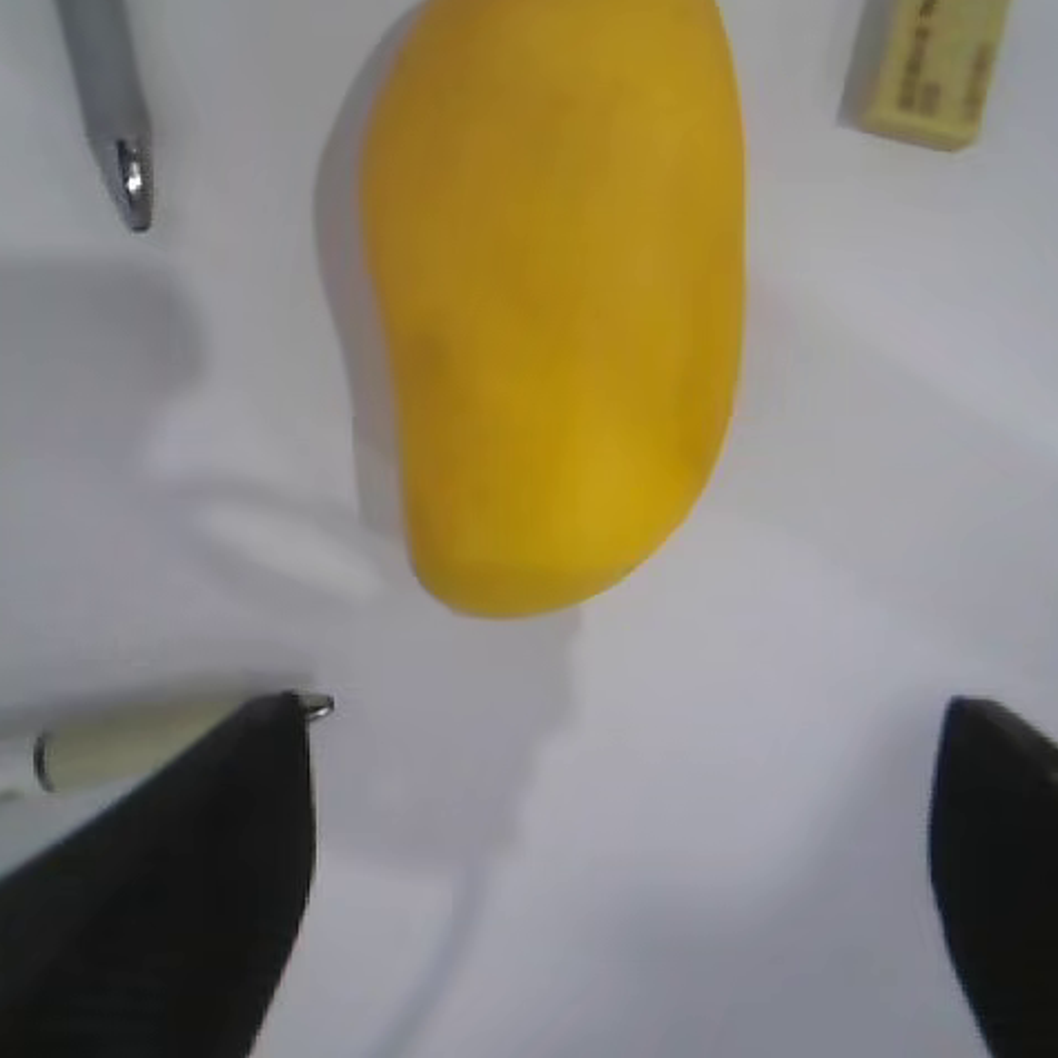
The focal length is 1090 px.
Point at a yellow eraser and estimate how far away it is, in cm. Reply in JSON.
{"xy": [943, 43], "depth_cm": 20.7}
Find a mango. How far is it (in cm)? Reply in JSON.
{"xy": [553, 168], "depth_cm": 16.7}
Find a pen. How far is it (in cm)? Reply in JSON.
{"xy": [112, 79], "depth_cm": 20.4}
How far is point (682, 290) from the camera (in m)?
0.173
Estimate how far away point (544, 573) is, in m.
0.177
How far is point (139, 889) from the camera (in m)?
0.081
